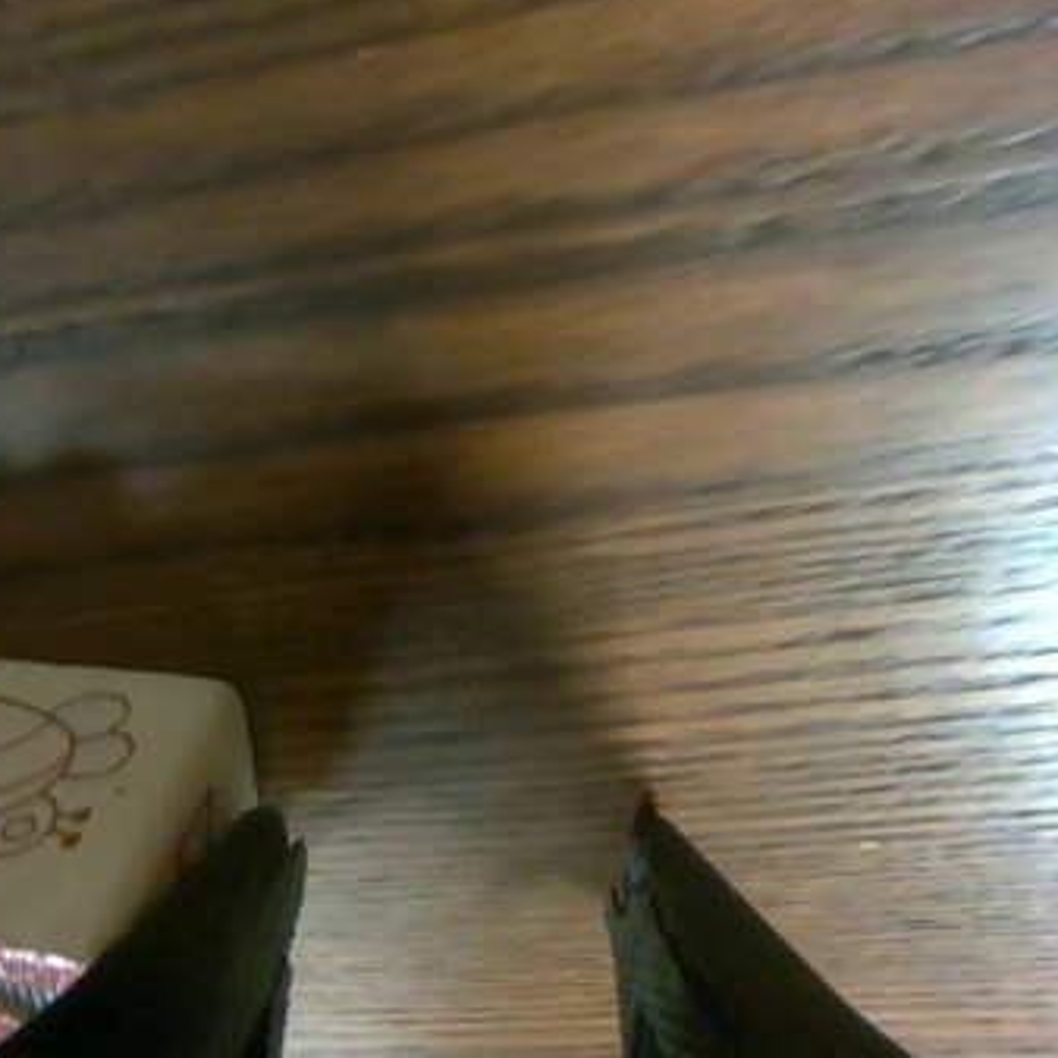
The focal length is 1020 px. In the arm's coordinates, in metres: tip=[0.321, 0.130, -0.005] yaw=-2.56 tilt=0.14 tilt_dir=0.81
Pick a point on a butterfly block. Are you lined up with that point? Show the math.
Butterfly block: pixel (42, 792)
Where the gripper would land: (455, 821)
Gap right in the image: about -0.032 m
Gap up in the image: about 0.015 m
Image right, in the arm's axes = (cos(yaw), sin(yaw)) = (cos(-2.56), sin(-2.56)) = (-0.836, -0.549)
Image up, in the arm's axes = (-sin(yaw), cos(yaw)) = (0.549, -0.836)
Move = gap right * image right + gap up * image up = -0.032 * (-0.836, -0.549) + 0.015 * (0.549, -0.836) = (0.035, 0.005) m
Target = tip + move = (0.321, 0.130) + (0.035, 0.005) = (0.356, 0.135) m
Distance to move = sqrt(0.035^2 + 0.005^2) = 0.035 m
Lined up (within 0.02 m)? 0.035 >= 0.02, so no
